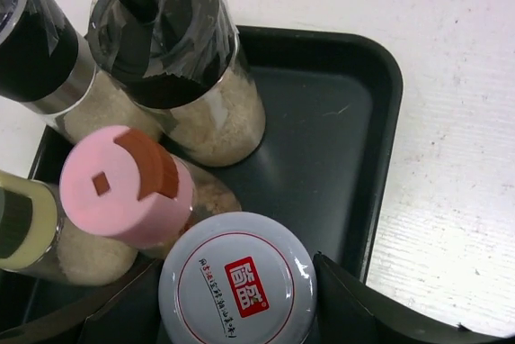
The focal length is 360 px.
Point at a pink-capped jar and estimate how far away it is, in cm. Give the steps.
Pixel: (129, 193)
Endpoints: (119, 240), (171, 155)
Apparent size = sqrt((171 - 119)^2 + (240 - 155)^2) = 100 px
True size: about 3.9 cm
Distance from the camera = focal length * true size / apparent size = 360 * 3.9 / 100 = 14.0 cm
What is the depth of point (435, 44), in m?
0.23
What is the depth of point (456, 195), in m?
0.21
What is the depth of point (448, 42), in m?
0.23
